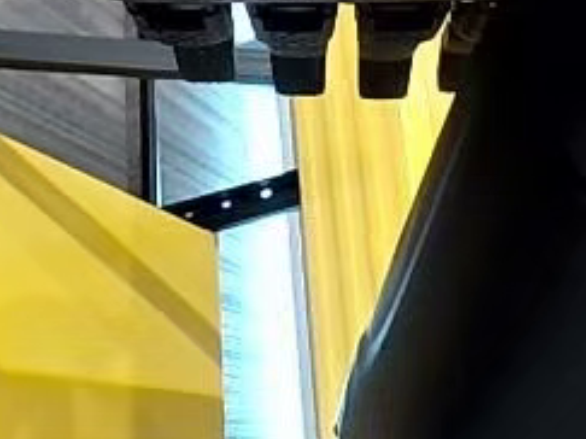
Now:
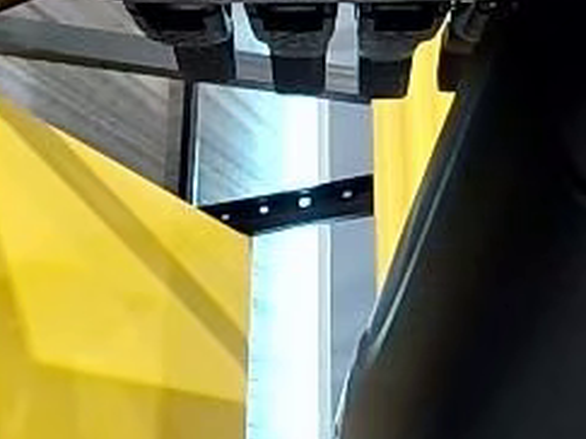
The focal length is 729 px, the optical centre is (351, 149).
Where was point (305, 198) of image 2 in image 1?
[266, 190]
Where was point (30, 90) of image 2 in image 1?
out of view
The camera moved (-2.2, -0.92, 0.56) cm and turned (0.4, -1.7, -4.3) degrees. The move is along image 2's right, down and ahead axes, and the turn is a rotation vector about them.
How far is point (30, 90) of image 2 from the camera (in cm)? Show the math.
Same point in image 1: out of view, so can't triangulate
Estimated depth ≈ 85.6 cm
